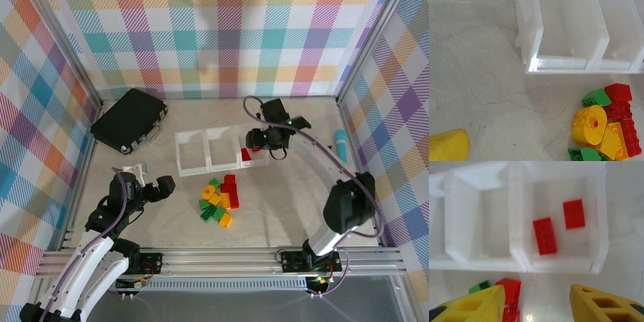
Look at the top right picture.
Measured at the fingertips, my distance to the sloped green wedge at 596,97 is 21cm.
